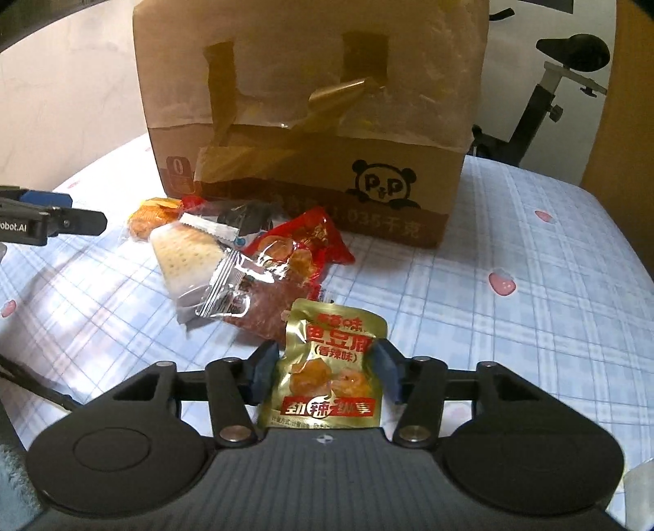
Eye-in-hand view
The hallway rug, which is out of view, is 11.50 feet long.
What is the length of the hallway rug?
11.50 feet

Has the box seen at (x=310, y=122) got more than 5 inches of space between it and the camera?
Yes

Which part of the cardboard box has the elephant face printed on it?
The face printed on the cardboard box is a panda, not an elephant, and it's on the side facing the camera.

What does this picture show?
A black gripper reaches toward a gold and red snack packet on a blue and white checked tablecloth, with more wrapped snacks and a cardboard box behind it and an exercise bike in the background.

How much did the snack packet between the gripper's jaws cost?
The photo can't tell us its price.

